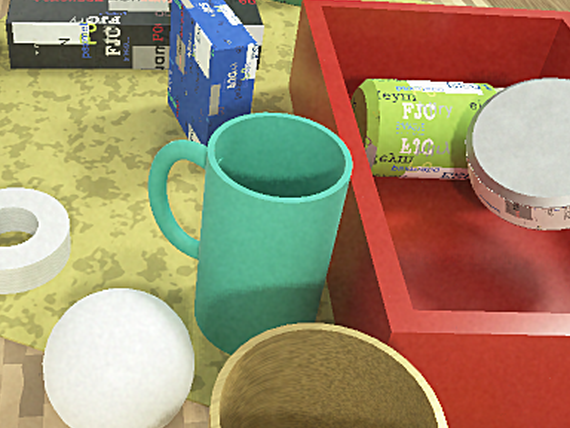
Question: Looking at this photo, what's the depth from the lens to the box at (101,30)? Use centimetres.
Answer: 54.7

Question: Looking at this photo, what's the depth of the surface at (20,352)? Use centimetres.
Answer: 37.3

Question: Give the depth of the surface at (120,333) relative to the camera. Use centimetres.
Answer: 30.7

